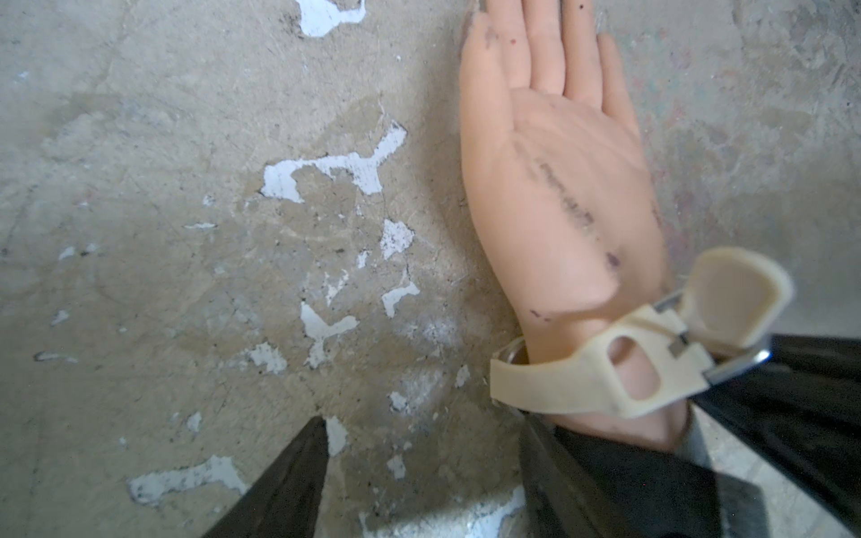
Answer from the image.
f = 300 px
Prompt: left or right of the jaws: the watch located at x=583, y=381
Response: right

